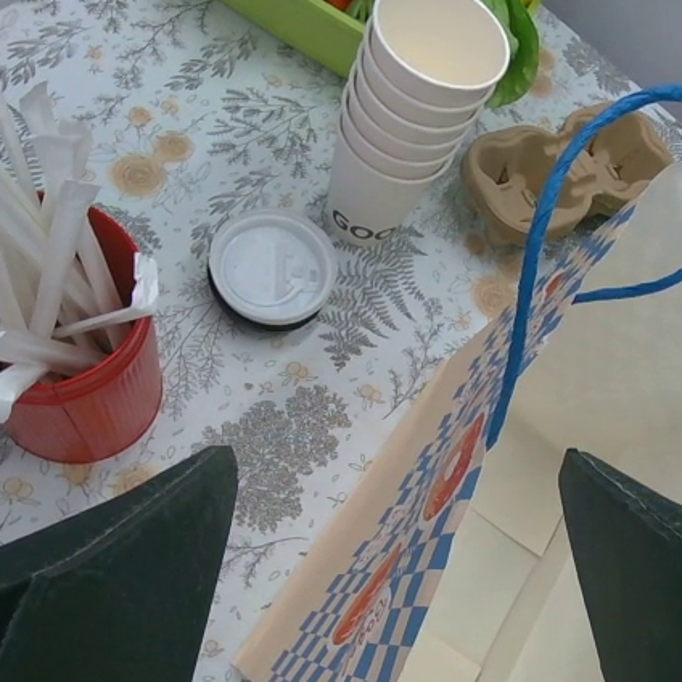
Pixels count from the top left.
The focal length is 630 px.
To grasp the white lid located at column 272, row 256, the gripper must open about 91mm.
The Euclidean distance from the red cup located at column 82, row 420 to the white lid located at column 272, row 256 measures 196mm.
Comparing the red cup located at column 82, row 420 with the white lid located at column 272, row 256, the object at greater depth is the white lid.
